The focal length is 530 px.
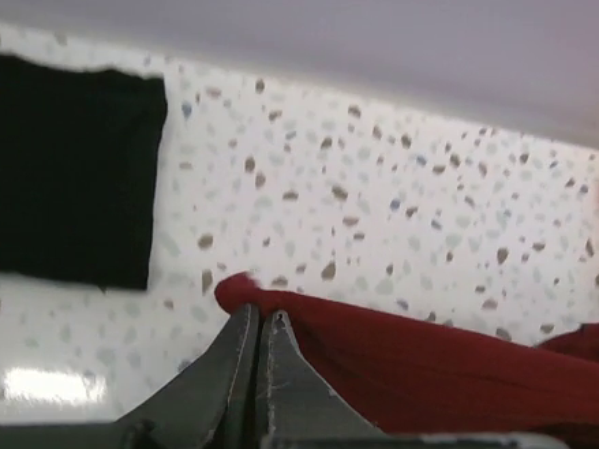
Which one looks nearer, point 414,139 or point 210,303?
point 210,303

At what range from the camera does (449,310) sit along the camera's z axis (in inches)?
24.13

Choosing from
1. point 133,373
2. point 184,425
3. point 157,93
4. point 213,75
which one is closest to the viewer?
point 184,425

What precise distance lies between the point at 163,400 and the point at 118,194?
1.626 feet

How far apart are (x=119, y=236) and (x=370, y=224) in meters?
0.285

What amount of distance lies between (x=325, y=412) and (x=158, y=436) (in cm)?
2.4

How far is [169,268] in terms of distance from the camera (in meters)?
0.554

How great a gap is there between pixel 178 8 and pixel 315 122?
21.5cm

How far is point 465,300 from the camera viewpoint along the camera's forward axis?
0.623 m

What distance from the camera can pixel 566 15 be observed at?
2.021 ft

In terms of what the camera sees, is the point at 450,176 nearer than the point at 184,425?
No

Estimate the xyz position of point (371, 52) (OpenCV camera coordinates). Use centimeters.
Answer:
(9.2, -21.9, 68.1)

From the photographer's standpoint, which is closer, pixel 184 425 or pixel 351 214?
pixel 184 425

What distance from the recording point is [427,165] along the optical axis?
27.29 inches

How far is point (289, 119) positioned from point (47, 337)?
374mm

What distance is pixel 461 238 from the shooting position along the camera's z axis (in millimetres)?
659

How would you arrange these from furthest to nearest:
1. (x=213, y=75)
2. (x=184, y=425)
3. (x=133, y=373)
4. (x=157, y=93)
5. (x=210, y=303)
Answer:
(x=213, y=75)
(x=157, y=93)
(x=210, y=303)
(x=133, y=373)
(x=184, y=425)

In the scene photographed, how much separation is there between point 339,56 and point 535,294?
0.386 m

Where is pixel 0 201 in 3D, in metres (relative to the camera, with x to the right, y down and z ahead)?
(-0.296, -0.023, 0.518)

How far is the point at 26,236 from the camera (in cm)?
51.3

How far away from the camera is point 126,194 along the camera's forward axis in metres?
0.549

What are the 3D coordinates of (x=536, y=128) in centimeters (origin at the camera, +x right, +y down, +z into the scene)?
(34.3, -13.8, 77.1)

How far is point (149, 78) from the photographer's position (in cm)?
62.4
